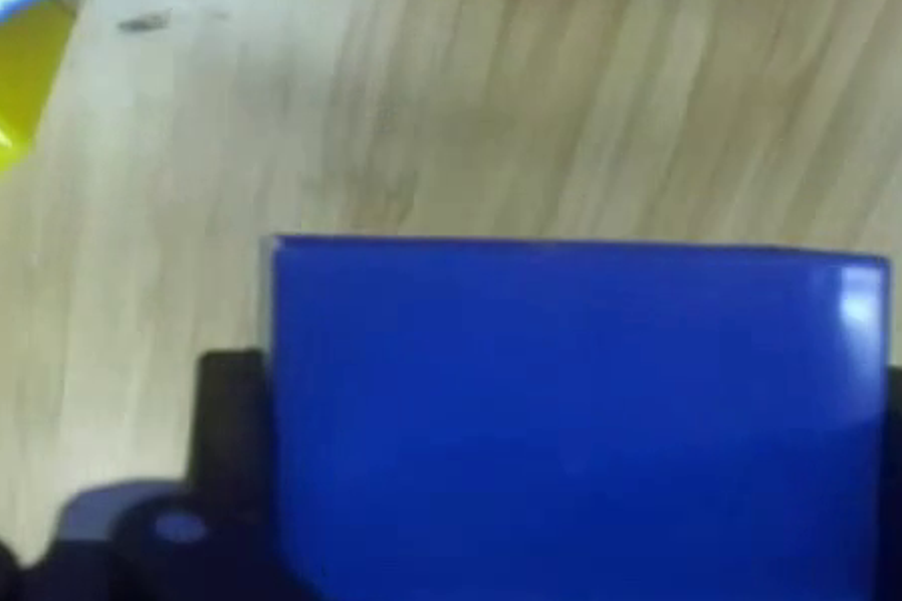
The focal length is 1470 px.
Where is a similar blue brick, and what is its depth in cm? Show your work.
Position in the image: (573, 415)
Edges: (278, 484), (875, 509)
Span in the image = sqrt((875 - 278)**2 + (509 - 484)**2) = 598 px
Physical span ~ 5.8 cm
Distance from the camera = focal length * physical span / span in the image = 1470 * 5.8 / 598 = 14.3 cm
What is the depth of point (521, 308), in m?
0.137
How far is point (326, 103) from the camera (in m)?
0.234
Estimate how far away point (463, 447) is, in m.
0.137
